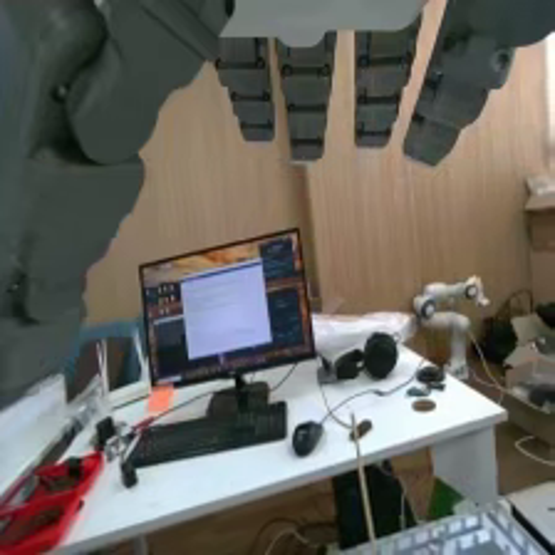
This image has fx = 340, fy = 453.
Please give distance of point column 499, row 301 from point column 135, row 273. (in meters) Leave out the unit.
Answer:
2.980
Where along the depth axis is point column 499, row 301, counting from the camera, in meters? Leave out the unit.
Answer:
2.841
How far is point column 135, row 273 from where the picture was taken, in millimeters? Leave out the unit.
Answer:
2612
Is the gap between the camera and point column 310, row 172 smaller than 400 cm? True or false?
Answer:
true
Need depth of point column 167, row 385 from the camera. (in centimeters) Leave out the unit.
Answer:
107.0
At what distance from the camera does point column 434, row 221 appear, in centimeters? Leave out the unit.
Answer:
272.0
